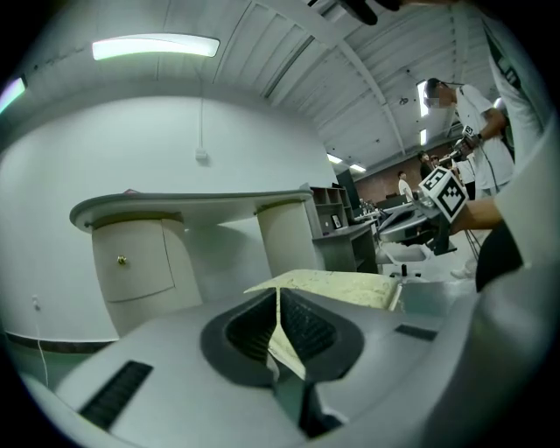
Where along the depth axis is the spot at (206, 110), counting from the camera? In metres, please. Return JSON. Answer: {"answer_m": 0.992}
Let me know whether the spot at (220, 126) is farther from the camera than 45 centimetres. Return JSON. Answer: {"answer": true}
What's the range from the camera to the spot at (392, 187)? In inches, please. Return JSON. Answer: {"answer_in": 163.6}
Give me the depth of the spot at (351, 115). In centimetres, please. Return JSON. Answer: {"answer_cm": 213.0}
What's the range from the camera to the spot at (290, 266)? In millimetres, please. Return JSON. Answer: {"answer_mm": 695}
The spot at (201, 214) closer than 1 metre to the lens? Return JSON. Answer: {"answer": true}
